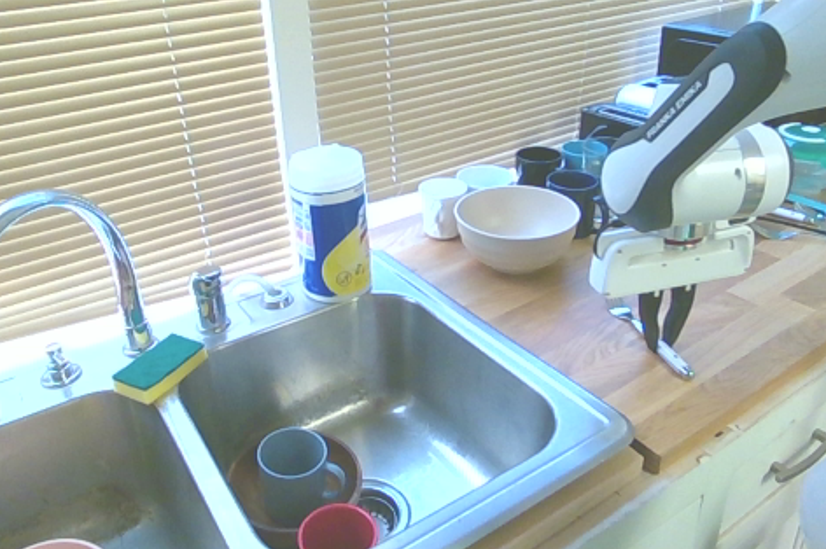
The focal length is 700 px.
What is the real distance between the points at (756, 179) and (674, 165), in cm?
10.9
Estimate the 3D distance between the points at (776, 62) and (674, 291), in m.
0.42
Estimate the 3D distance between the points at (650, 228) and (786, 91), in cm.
19.2
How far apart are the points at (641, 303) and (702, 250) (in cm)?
9.5
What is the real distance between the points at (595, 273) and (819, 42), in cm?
38.7
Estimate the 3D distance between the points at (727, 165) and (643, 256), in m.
0.18
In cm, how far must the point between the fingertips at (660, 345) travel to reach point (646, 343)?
2.1
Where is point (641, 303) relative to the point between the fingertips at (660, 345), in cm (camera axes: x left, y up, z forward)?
3.6, 5.8, -2.8
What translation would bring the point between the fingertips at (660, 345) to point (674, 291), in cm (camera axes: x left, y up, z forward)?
-0.6, 7.2, -2.6
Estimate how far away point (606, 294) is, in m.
0.81
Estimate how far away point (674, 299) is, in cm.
86.1
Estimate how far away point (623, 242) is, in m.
0.79
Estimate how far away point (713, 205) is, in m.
0.66
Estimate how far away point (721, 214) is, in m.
0.67
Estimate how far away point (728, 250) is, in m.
0.83
